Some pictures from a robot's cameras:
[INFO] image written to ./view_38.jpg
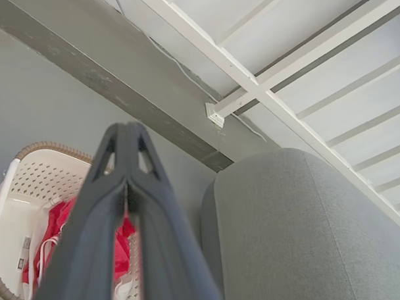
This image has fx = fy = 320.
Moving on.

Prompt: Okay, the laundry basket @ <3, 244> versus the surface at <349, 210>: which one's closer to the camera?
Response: The laundry basket @ <3, 244>

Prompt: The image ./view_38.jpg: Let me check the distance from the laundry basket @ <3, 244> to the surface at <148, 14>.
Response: 31.9 in

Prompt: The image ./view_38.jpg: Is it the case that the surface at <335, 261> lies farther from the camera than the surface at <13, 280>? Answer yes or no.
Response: Yes

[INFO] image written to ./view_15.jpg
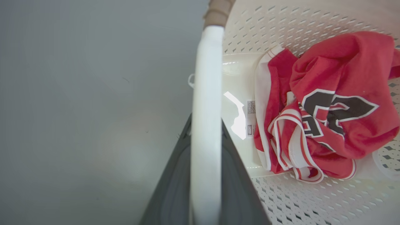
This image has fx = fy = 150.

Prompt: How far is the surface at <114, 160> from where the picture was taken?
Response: 9.3 in

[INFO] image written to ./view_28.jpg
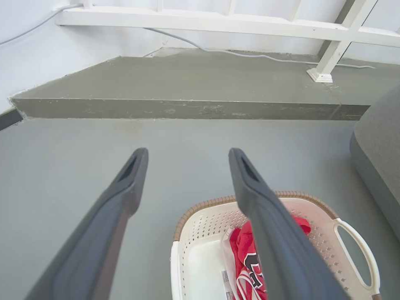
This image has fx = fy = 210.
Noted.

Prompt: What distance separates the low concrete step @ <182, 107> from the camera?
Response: 24.4 in

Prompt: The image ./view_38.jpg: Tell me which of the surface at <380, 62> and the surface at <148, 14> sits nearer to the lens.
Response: The surface at <148, 14>

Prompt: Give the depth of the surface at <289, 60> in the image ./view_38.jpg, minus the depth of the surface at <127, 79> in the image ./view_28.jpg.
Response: 13.7 in

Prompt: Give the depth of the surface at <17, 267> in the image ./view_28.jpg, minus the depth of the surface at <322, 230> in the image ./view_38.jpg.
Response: -11.2 in

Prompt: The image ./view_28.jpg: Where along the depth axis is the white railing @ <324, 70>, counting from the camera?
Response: 29.3 in

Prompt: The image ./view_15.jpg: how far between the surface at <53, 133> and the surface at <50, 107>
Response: 1.6 in

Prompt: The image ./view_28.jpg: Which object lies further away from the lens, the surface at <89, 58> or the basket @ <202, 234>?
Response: The surface at <89, 58>

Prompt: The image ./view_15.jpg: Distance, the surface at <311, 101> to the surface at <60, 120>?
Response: 13.1 in

